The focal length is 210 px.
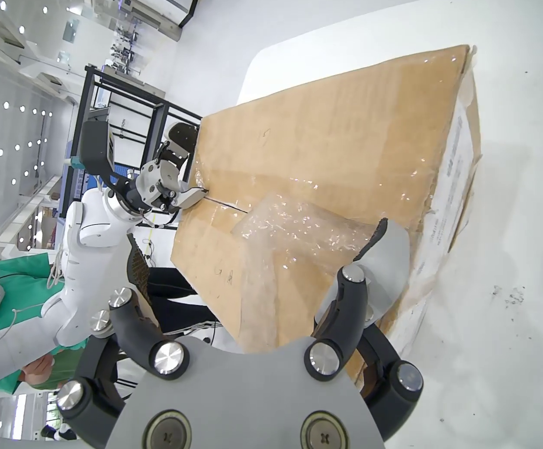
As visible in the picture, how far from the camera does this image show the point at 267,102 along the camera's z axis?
0.199 meters

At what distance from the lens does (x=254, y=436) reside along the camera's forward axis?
45 millimetres

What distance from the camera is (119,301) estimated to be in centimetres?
7.1

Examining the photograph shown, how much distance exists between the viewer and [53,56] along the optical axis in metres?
3.164

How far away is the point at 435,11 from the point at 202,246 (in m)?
0.423

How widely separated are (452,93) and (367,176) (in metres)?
0.056

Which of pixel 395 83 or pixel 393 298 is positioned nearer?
pixel 393 298

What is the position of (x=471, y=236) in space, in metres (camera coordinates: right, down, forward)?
(0.194, 0.012, 0.201)

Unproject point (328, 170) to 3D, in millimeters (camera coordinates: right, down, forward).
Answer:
(38, -37, 145)

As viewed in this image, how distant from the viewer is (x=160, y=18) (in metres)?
3.183

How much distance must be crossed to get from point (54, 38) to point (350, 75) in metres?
6.046

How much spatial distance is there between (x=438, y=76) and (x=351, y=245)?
0.099 metres

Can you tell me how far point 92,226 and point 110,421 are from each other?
0.392 meters

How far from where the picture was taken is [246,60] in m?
1.817

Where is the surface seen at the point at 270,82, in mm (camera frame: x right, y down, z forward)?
(-8, -328, 460)

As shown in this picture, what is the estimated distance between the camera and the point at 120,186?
0.317 m

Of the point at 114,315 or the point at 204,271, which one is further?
the point at 204,271

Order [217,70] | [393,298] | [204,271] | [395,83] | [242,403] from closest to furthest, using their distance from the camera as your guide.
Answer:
1. [242,403]
2. [393,298]
3. [395,83]
4. [204,271]
5. [217,70]

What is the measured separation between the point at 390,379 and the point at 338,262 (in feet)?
0.221

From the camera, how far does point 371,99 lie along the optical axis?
0.124m

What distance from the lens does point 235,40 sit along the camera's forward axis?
6.645ft

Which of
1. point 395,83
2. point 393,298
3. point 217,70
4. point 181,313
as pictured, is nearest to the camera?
point 393,298

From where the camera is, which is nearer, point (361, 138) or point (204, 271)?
point (361, 138)
